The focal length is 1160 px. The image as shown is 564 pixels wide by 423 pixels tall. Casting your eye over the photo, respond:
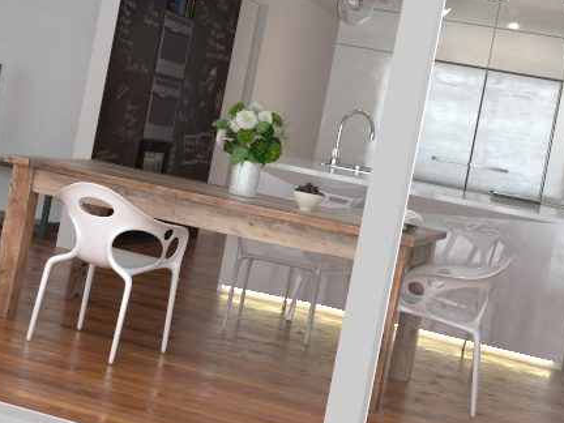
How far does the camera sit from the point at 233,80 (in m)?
10.7

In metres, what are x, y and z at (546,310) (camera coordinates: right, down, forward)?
(1.52, 0.57, 6.73)

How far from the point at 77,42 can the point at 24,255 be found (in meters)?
3.55

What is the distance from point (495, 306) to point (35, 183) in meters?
2.92

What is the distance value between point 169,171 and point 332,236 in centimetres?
464

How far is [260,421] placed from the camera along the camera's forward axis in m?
4.33

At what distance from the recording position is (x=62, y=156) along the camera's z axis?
8.59m

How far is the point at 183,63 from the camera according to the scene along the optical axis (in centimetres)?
916

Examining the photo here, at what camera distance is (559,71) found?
8.55m

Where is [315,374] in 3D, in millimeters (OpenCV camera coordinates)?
(152, 743, 5365)

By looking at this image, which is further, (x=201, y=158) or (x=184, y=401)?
(x=201, y=158)

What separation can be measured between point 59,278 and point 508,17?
13.2 ft

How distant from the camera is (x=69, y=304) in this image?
5.92 meters

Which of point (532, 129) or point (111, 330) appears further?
point (532, 129)

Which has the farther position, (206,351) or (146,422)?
(206,351)

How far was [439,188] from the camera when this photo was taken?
728cm

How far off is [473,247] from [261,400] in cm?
258

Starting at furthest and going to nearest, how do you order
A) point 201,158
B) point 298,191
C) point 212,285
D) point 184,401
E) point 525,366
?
point 201,158, point 212,285, point 525,366, point 298,191, point 184,401

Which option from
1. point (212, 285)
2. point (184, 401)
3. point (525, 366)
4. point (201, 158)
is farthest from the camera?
point (201, 158)

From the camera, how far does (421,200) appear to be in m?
6.93

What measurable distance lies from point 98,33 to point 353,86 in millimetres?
2121

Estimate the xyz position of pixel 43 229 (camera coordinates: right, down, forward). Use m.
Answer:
(-1.69, 0.12, 8.23)

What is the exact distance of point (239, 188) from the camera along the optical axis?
5370mm
